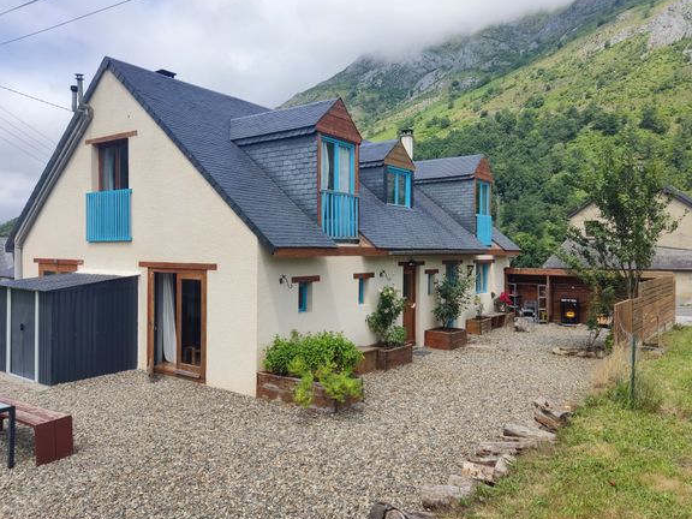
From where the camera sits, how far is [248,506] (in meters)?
5.42

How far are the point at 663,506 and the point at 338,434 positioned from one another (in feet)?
13.5

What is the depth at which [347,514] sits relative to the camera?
5242 millimetres

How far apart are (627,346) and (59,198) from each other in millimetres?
14860

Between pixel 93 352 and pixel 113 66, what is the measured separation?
21.6ft

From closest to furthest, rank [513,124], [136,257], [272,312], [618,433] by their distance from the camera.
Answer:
1. [618,433]
2. [272,312]
3. [136,257]
4. [513,124]

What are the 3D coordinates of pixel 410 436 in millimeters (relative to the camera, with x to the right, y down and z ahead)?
(944, 2604, 7509)

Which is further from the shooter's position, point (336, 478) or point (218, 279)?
point (218, 279)

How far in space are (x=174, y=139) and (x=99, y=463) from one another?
655 centimetres

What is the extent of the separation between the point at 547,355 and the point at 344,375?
793cm

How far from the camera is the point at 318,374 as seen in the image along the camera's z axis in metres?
8.99

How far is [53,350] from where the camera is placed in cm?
1024

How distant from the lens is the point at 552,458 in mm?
6351

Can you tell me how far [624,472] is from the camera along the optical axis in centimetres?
588

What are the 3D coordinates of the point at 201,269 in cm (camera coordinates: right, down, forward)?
(-293, 21, 1029)

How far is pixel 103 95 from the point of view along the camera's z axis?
12.2 meters

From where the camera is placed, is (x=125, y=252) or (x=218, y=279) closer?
(x=218, y=279)

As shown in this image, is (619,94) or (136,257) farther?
(619,94)

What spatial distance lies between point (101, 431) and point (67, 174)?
8.27m

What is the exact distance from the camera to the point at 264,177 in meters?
11.6

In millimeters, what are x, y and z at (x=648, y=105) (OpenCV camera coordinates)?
(34751, -17764, 58739)

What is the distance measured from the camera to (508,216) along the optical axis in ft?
147

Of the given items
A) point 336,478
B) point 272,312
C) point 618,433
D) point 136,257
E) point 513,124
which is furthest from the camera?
point 513,124
